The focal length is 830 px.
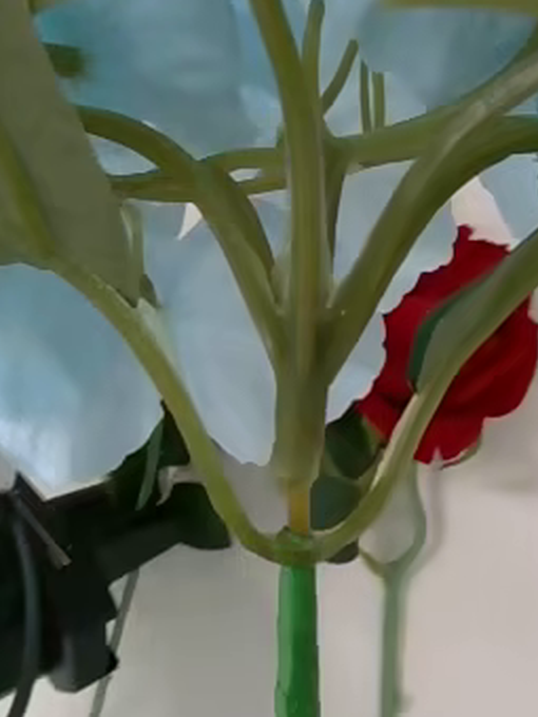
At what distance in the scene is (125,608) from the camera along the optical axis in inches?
17.38

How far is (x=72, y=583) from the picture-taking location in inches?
13.33

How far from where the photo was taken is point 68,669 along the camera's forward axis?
33.7cm

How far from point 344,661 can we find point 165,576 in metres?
0.11

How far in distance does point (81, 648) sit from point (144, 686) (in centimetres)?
11.8

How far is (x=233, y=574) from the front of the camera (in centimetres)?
40.2

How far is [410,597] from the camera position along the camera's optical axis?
0.35 metres

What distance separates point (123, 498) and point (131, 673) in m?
0.11

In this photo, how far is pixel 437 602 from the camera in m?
0.34

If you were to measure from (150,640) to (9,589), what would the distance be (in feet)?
0.48

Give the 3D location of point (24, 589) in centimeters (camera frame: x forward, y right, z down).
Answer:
(30.8, -9.1, 8.6)

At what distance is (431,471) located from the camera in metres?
0.34

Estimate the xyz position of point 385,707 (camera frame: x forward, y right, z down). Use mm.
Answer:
(357, 51, 153)

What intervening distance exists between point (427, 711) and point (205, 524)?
0.13 metres

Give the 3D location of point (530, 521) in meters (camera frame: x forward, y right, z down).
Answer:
(0.319, 0.101, 0.064)

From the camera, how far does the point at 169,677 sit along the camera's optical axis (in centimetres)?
42.8

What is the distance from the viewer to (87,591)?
342 millimetres
